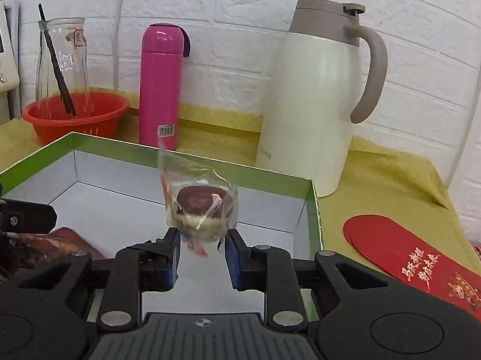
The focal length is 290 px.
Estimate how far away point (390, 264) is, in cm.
25.6
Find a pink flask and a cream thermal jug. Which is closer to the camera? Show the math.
Pink flask: at (164, 42), depth ≈ 39.6 cm
Cream thermal jug: at (313, 109), depth ≈ 33.8 cm
Compare the depths: 33.8 < 39.6
Closer to the camera: cream thermal jug
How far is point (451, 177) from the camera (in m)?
0.407
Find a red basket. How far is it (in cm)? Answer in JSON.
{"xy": [101, 120], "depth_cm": 41.0}
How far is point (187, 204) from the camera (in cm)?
13.2
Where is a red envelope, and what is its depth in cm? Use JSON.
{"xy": [387, 244], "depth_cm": 28.7}
